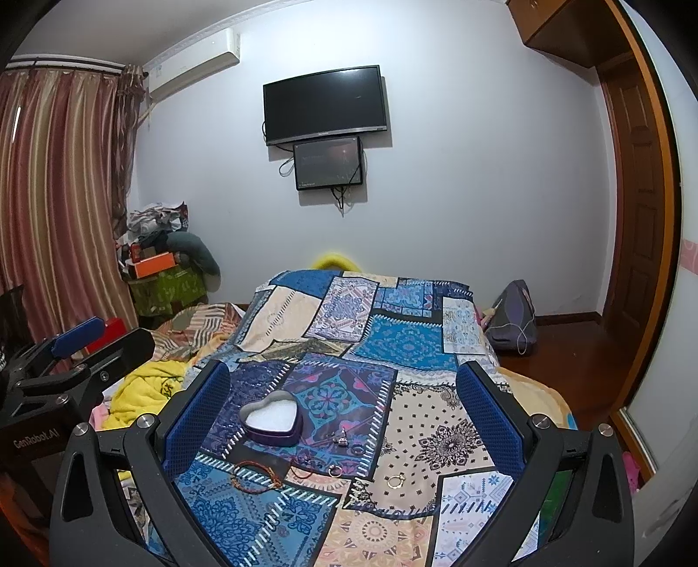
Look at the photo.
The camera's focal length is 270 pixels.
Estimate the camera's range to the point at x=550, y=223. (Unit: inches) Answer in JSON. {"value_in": 52.5}
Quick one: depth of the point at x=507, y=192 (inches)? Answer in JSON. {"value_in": 52.9}
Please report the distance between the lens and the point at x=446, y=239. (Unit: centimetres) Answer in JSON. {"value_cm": 152.7}
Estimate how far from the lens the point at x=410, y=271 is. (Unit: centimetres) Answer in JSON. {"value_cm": 164.1}
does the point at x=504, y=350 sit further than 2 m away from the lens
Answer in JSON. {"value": false}
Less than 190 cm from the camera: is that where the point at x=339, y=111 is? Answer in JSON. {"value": true}
